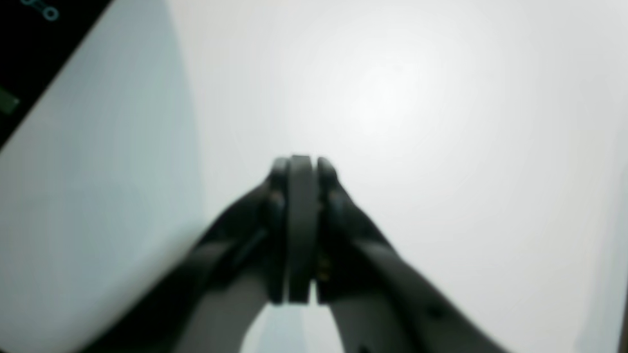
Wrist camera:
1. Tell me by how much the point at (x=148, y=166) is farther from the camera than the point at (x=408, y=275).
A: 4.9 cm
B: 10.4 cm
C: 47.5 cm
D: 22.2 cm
B
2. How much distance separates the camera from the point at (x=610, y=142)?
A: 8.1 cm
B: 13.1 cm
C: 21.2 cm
C
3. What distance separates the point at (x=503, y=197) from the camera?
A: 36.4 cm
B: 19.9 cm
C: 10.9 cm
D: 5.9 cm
B
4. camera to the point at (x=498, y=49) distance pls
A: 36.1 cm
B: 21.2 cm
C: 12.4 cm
B
